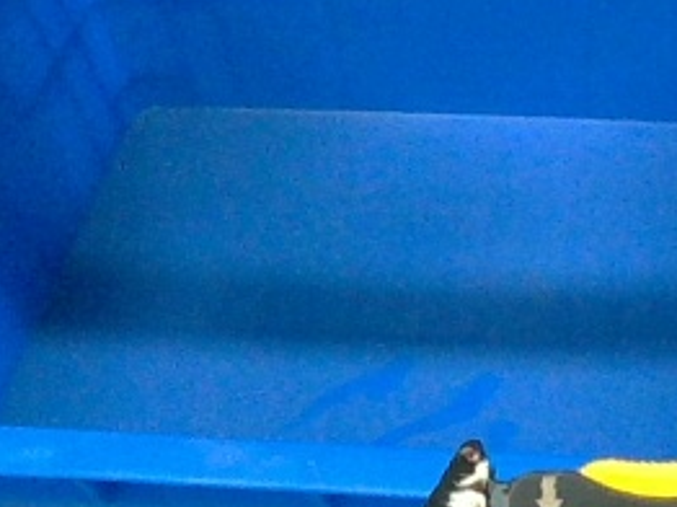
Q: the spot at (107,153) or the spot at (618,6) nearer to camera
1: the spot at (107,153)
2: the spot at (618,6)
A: 2
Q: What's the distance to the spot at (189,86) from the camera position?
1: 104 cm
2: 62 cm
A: 2
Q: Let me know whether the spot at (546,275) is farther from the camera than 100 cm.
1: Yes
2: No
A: 2
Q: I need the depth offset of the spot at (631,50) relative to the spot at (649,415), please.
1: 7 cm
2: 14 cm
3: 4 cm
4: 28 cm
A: 1
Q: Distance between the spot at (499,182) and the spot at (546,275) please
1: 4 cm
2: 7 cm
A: 2
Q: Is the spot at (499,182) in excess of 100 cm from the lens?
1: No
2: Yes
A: 1
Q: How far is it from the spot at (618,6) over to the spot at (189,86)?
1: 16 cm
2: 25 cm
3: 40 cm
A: 2
